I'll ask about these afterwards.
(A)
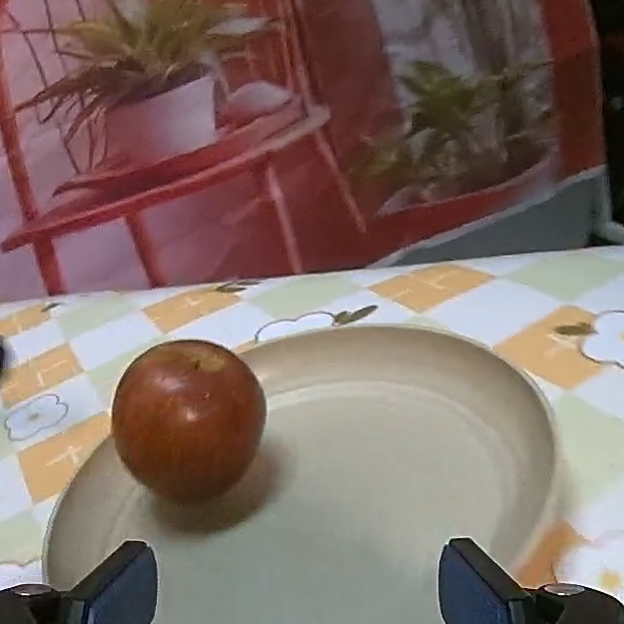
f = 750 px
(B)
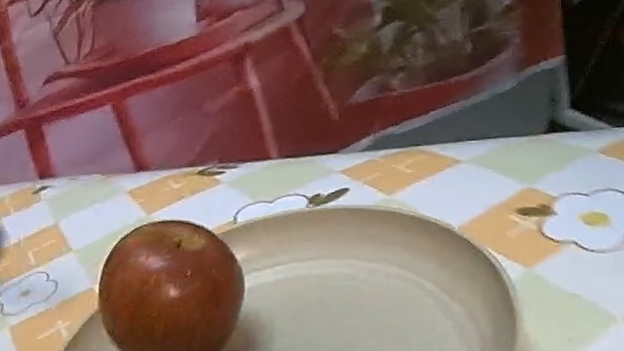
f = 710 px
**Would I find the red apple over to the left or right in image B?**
Left

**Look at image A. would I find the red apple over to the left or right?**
Left

